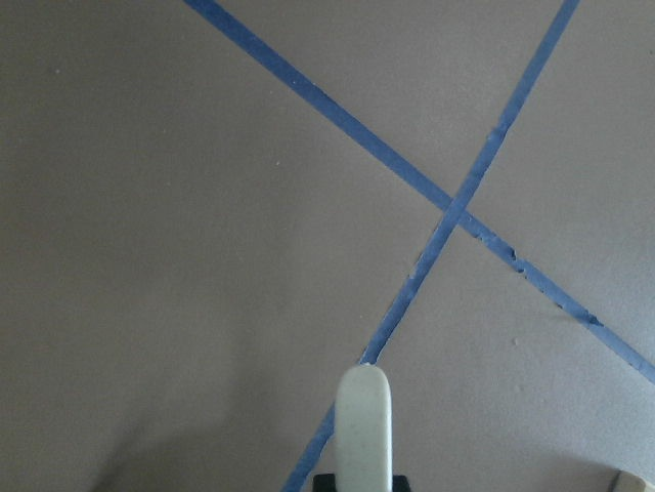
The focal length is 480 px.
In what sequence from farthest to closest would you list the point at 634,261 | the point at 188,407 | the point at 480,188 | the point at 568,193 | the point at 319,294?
1. the point at 634,261
2. the point at 568,193
3. the point at 480,188
4. the point at 319,294
5. the point at 188,407

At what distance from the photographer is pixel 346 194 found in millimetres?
249

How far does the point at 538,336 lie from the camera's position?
296 millimetres

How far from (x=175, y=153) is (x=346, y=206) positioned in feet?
0.288

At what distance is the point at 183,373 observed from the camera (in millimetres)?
221

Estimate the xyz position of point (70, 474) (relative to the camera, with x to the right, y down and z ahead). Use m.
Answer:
(-0.112, 0.098, 0.205)

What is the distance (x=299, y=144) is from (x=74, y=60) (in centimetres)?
10.5

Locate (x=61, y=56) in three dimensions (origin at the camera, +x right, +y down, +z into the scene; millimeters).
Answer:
(-113, -82, 202)

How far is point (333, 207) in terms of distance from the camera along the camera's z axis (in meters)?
0.246

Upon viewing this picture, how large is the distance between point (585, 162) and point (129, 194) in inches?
10.80

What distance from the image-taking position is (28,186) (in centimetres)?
19.8

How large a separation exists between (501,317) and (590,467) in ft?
0.418

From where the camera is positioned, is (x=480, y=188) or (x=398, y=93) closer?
(x=398, y=93)

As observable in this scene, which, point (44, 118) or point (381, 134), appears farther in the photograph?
point (381, 134)

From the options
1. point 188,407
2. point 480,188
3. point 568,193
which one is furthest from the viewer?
point 568,193

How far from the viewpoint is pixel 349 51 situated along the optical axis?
0.814ft

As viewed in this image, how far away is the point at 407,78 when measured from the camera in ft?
0.854

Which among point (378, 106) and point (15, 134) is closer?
point (15, 134)

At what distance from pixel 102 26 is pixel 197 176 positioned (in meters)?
0.075

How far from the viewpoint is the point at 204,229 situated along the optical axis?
22.4 centimetres

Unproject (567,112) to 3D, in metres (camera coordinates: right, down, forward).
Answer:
(0.152, -0.087, 0.302)

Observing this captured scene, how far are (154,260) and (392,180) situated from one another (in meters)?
0.128

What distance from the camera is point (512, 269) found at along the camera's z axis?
288 millimetres
